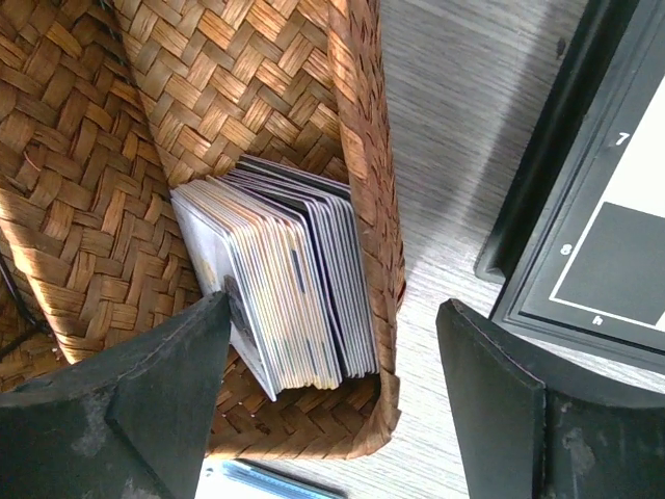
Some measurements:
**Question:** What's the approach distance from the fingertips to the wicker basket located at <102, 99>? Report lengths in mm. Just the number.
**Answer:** 54

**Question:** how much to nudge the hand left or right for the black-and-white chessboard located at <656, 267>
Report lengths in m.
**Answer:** right: 0.100

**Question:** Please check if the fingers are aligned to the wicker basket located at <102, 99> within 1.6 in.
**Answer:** no

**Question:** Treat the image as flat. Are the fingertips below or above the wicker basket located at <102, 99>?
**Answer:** below

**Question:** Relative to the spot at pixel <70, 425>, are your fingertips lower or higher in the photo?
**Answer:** higher

